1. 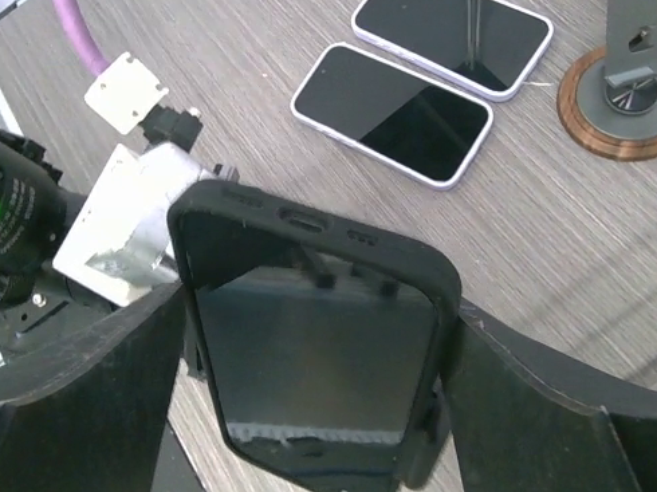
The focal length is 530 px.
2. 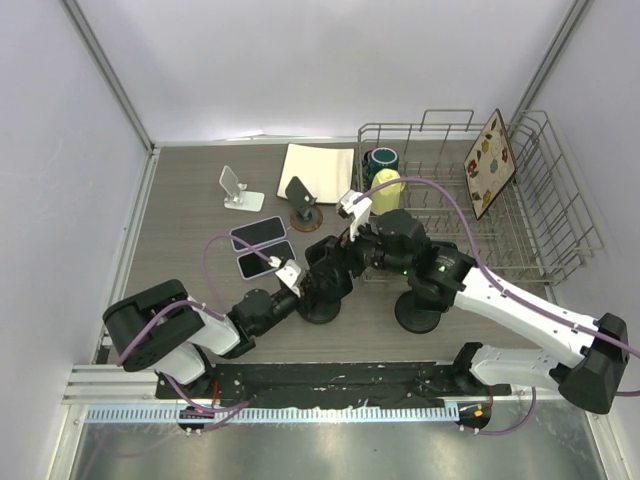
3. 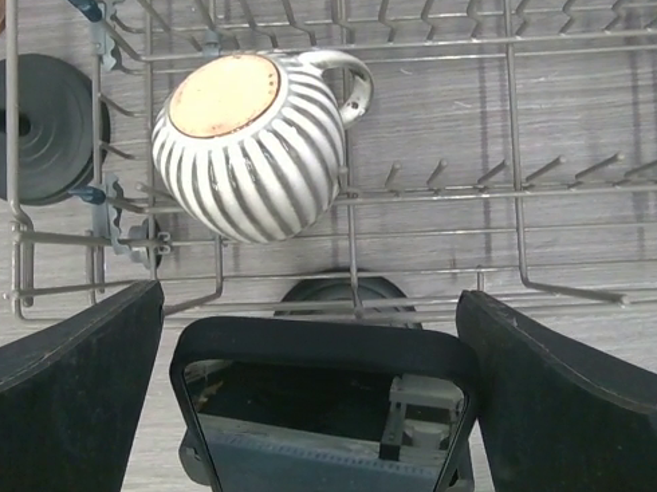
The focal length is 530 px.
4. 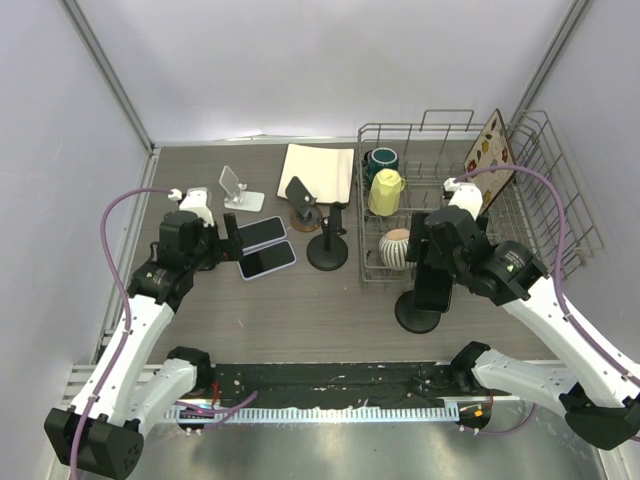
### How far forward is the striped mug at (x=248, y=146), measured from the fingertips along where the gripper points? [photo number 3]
11 centimetres

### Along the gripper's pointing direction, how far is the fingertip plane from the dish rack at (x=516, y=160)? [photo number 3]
20 centimetres

